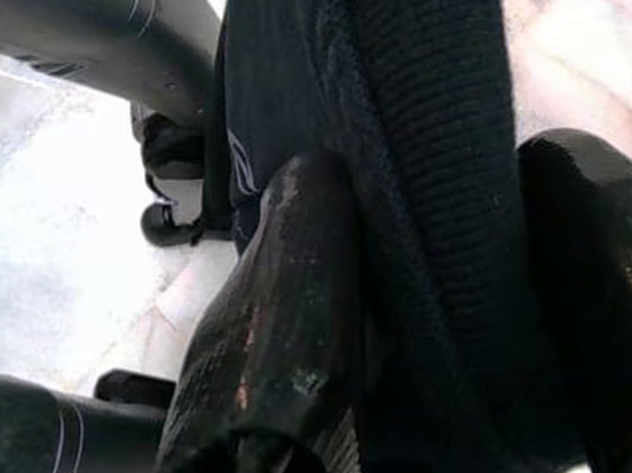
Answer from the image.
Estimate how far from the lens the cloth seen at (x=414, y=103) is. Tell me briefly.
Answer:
Around 2.7 in.
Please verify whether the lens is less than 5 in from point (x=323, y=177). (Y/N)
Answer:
Y
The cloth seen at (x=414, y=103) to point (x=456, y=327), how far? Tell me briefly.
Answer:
1.0 in
